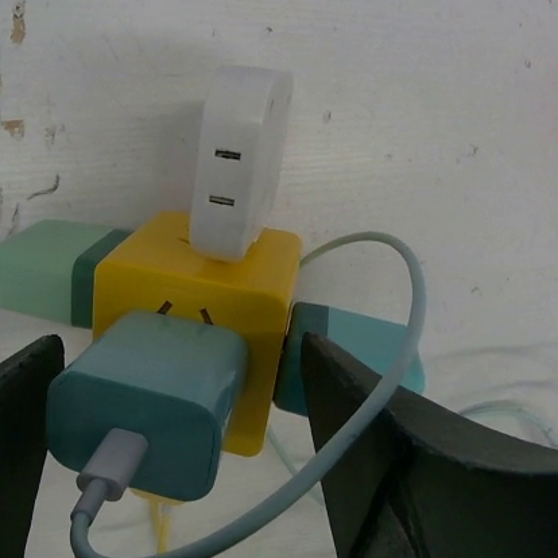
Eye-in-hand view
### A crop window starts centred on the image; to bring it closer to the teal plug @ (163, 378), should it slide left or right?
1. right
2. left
2

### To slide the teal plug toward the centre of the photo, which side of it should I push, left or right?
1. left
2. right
1

